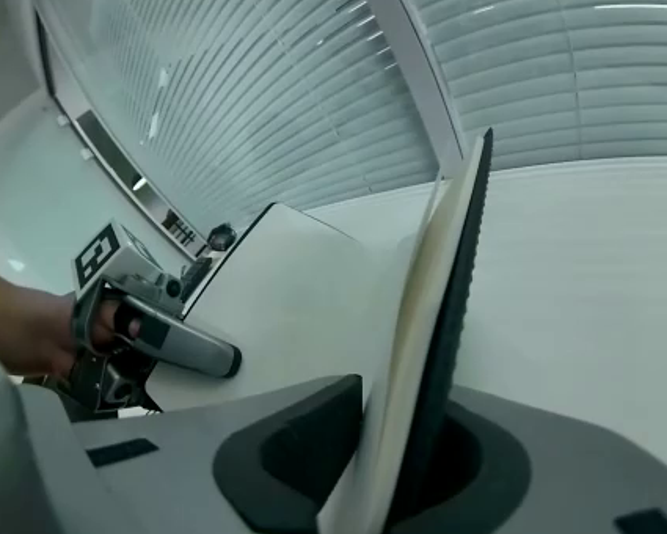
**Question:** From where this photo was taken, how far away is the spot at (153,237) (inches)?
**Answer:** 72.5

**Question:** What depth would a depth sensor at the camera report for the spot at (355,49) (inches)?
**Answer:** 9.6

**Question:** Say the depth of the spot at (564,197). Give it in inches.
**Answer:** 6.4

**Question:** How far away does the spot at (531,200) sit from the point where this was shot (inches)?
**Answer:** 7.4

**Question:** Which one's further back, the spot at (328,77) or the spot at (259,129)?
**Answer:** spot at (259,129)

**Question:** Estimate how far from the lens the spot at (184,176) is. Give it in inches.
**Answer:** 29.7

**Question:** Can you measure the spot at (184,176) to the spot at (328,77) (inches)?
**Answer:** 27.2

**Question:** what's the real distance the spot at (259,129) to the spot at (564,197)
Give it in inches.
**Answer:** 20.3

